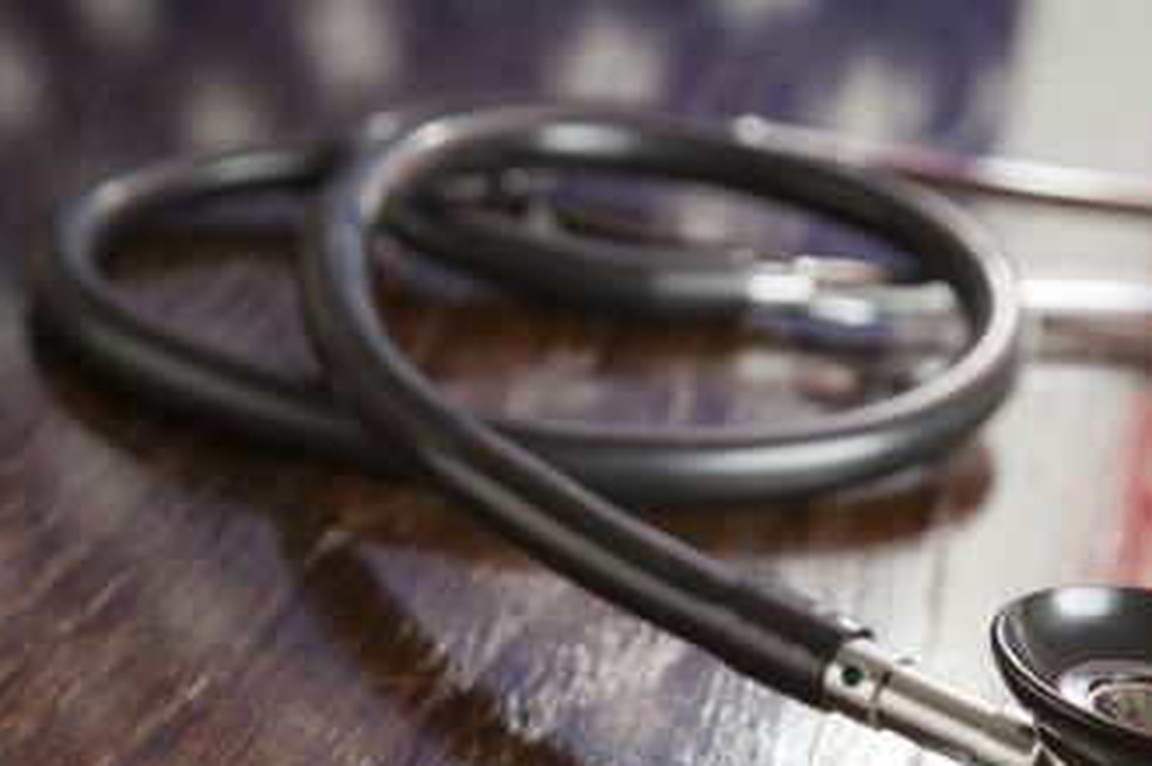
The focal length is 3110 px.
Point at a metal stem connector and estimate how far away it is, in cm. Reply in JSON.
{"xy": [929, 711], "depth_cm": 31.5}
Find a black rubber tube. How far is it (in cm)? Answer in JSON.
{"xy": [565, 445], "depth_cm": 37.7}
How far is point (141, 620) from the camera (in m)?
0.356
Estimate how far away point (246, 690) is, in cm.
34.3
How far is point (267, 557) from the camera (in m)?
0.376
